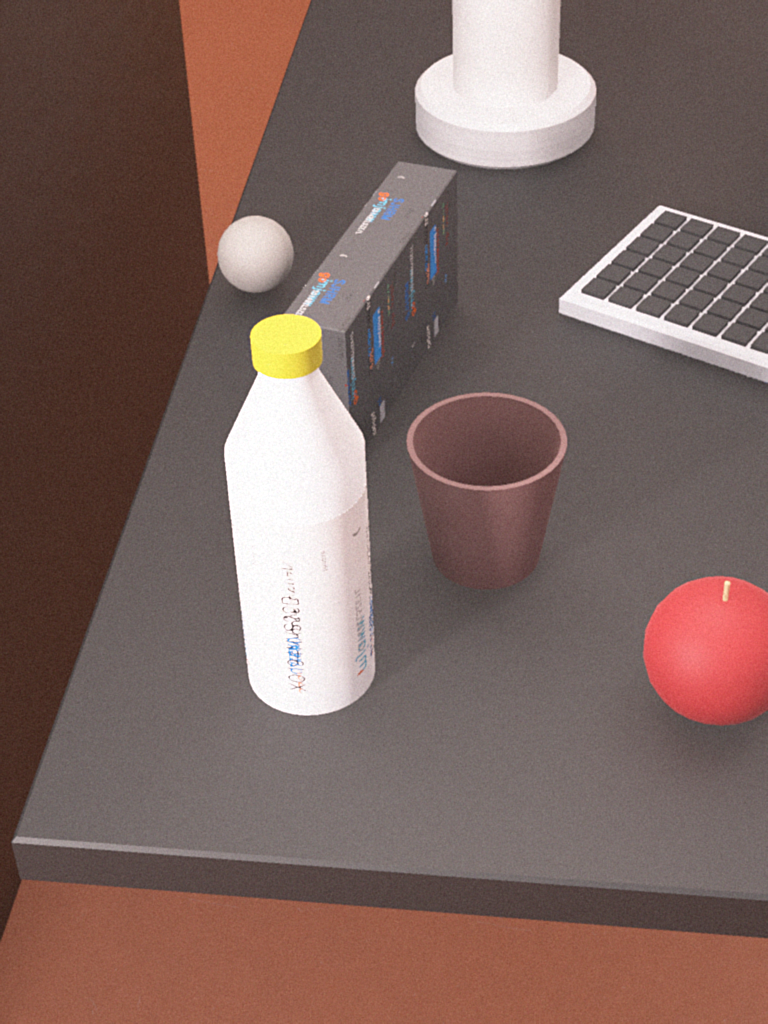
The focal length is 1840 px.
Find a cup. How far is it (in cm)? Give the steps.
Position in the image: (486, 454)
Opposite edges: (452, 581), (498, 393)
Span in the image = √((498 − 452)² + (581 − 393)²) = 194 px
Actual span ≈ 10.0 cm
Depth = focal length × actual span ÷ span in the image = 1840 × 10.0 ÷ 194 = 94.8 cm
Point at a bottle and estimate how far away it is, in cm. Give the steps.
Position in the image: (300, 528)
Opposite edges: (232, 518), (367, 511)
Span in the image = √((367 − 232)² + (518 − 511)²) = 135 px
Actual span ≈ 6.1 cm
Depth = focal length × actual span ÷ span in the image = 1840 × 6.1 ÷ 135 = 83.1 cm
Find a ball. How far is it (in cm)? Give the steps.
Position in the image: (255, 254)
Opposite edges: (228, 227), (281, 280)
Span in the image = √((281 − 228)² + (280 − 227)²) = 75 px
Actual span ≈ 4.6 cm
Depth = focal length × actual span ÷ span in the image = 1840 × 4.6 ÷ 75 = 112.9 cm
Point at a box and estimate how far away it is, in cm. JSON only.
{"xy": [386, 290], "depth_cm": 101.9}
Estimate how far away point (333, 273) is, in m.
1.013
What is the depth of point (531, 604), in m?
0.940
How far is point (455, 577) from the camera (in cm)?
95.1
